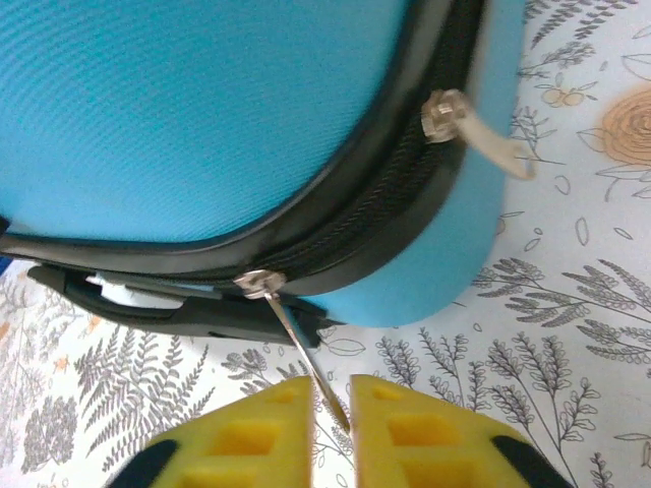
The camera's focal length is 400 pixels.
Which is nearest the camera out of the floral table seen at (569, 336) and pixel (217, 219)? Answer: pixel (217, 219)
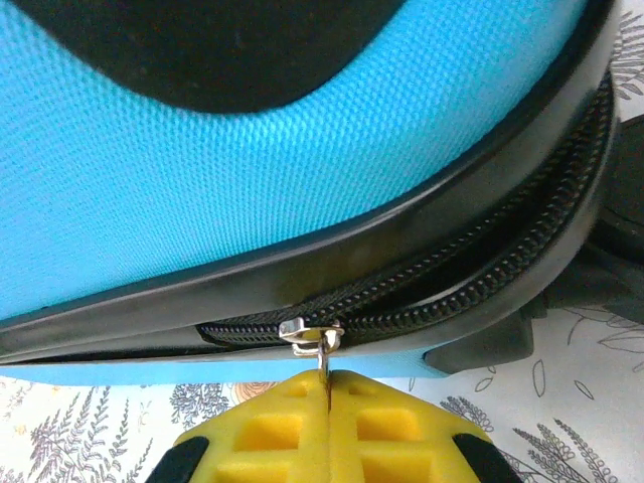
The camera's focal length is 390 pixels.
Which is nearest the camera out of pixel (622, 432) and the slider seen at (304, 328)? Answer: slider seen at (304, 328)
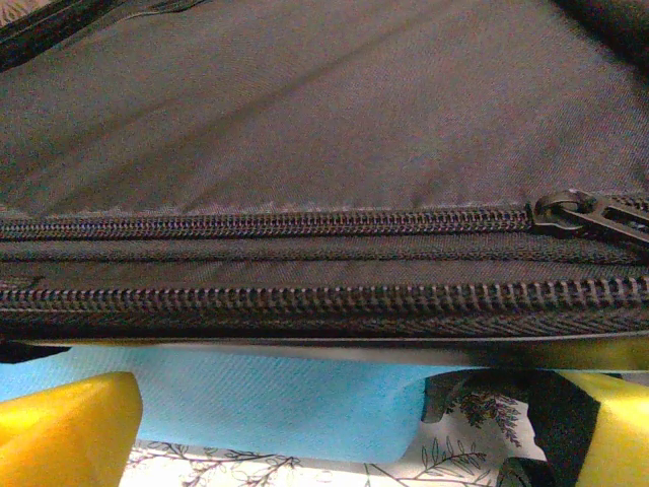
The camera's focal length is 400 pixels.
Which is nearest the camera out of pixel (593, 55) and pixel (172, 100)? Answer: pixel (593, 55)
